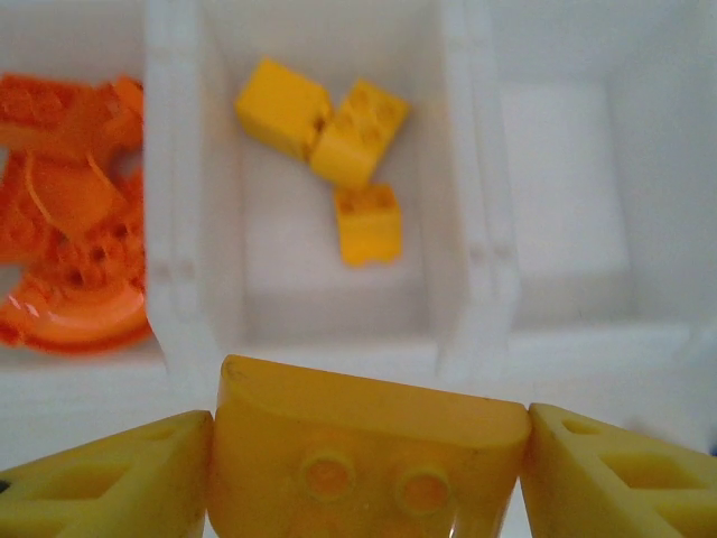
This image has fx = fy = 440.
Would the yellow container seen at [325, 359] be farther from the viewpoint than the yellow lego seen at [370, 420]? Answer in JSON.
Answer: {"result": true}
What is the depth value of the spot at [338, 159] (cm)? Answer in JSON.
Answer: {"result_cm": 23.0}
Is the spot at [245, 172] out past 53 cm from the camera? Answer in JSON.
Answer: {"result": false}
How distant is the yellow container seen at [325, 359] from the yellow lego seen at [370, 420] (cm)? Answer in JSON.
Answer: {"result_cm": 12.5}
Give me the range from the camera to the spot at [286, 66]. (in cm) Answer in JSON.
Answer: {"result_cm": 22.8}
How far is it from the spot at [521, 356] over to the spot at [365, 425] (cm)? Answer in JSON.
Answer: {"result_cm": 15.1}
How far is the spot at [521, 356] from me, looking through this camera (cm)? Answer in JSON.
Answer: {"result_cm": 20.5}
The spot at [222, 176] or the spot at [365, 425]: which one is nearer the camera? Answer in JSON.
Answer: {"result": "spot at [365, 425]"}
